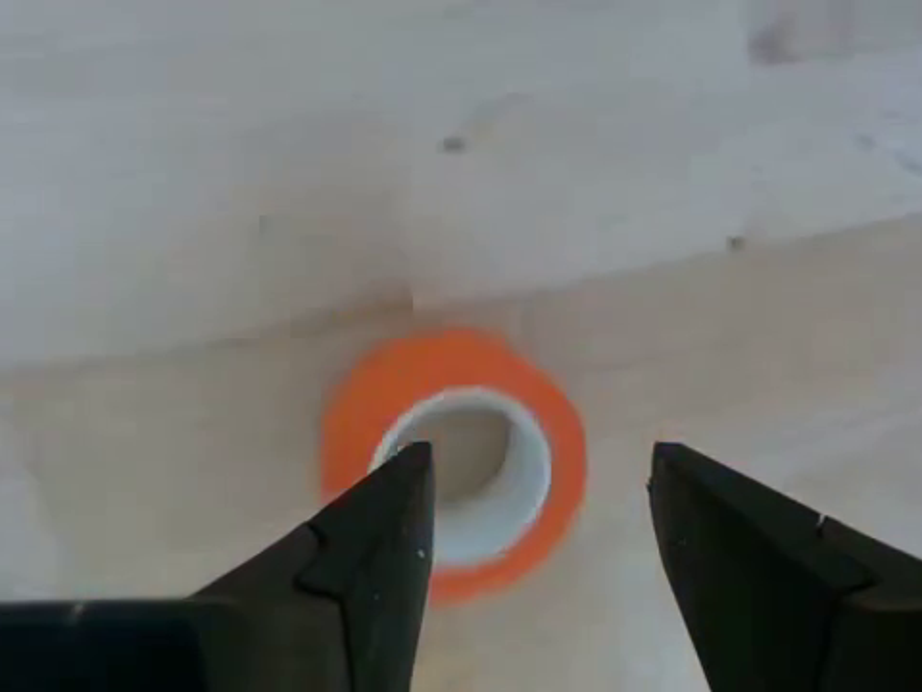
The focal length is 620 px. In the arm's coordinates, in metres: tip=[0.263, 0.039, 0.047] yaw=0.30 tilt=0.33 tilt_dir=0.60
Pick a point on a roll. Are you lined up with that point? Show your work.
Roll: pixel (458, 462)
Spot straight below the gripper: (484, 408)
Offset right in the image ~ 0.000 m
Offset up in the image ~ -0.023 m
Image right, in the arm's axes = (cos(yaw), sin(yaw)) = (cos(0.30), sin(0.30)) = (0.955, 0.296)
Image up, in the arm's axes = (-sin(yaw), cos(yaw)) = (-0.296, 0.955)
Move = offset right * image right + offset up * image up = 0.000 * (0.955, 0.296) + (-0.023) * (-0.296, 0.955) = (0.007, -0.022) m
Target = tip + move = (0.263, 0.039) + (0.007, -0.022) = (0.270, 0.017) m
Length of the move = sqrt(0.007**2 + (-0.022)**2) = 0.023 m
Lined up (within 0.02 m)? 0.023 >= 0.02, so no
